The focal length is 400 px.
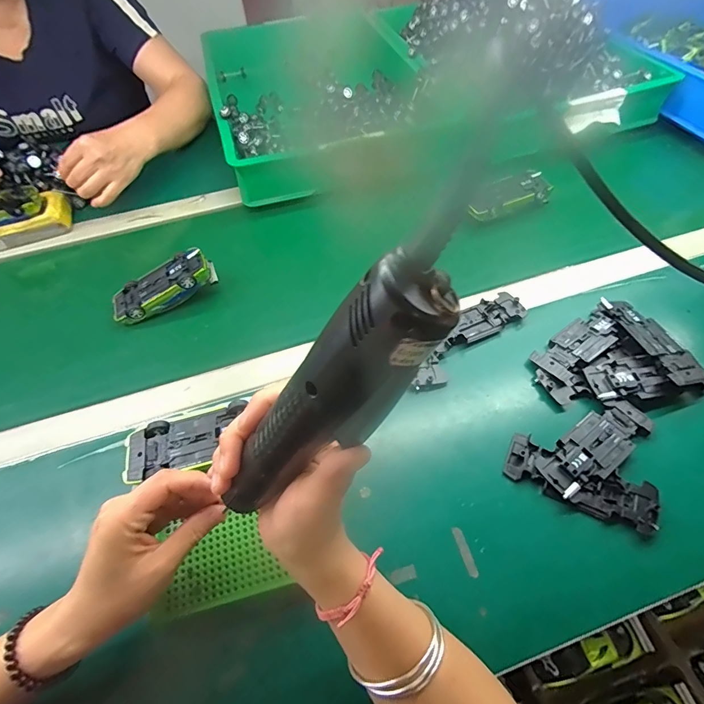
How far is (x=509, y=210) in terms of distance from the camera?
56.0cm

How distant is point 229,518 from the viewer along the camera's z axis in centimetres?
35.7

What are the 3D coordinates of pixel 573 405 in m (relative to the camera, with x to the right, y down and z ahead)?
(0.228, 0.055, 0.406)

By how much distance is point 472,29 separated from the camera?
678mm

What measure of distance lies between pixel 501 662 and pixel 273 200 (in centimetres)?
61.3

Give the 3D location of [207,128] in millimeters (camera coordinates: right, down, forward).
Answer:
(-266, -412, 727)

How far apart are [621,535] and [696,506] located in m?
0.077

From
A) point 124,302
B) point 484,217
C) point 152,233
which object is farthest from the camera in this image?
point 152,233

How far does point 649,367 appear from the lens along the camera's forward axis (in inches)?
16.18

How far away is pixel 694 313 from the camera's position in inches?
18.46

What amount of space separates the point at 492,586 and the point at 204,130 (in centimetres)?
81.9

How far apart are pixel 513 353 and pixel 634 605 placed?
0.246 meters

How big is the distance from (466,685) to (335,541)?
0.121m

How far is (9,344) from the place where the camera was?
0.718 metres

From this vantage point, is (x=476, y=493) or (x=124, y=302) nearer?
(x=476, y=493)

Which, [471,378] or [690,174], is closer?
[471,378]

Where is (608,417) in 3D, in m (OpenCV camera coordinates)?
(0.256, 0.065, 0.392)

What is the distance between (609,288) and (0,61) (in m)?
1.058

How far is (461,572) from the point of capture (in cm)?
34.0

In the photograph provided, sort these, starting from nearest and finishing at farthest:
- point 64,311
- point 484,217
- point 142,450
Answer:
point 142,450, point 484,217, point 64,311

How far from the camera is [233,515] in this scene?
1.177 ft

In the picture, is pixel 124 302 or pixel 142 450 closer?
pixel 142 450

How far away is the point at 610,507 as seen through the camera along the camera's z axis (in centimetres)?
34.9
